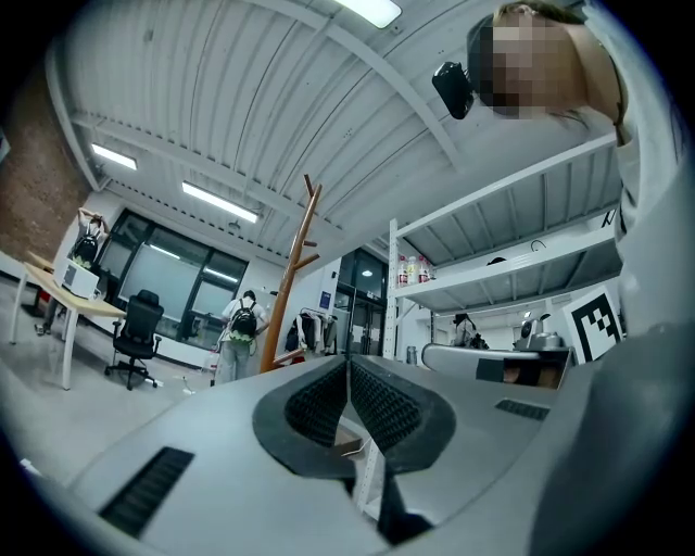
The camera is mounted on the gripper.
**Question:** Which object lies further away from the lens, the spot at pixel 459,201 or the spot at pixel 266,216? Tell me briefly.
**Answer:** Farther: the spot at pixel 266,216

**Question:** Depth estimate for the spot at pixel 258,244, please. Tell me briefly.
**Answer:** That's 3.47m.

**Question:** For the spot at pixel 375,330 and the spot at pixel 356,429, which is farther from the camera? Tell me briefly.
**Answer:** The spot at pixel 375,330 is further.

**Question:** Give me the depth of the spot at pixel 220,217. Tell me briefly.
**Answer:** Roughly 2.66m.

